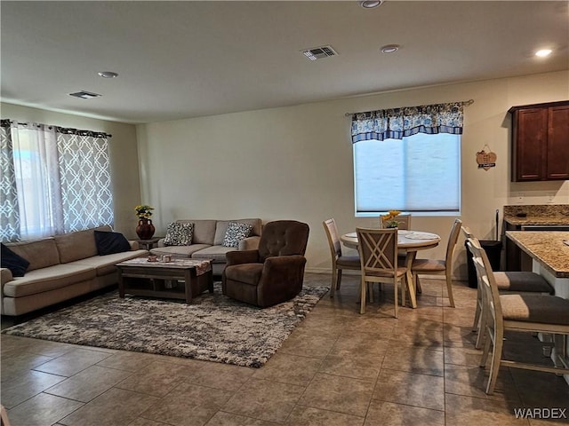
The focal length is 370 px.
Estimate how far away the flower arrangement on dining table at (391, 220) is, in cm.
428.9
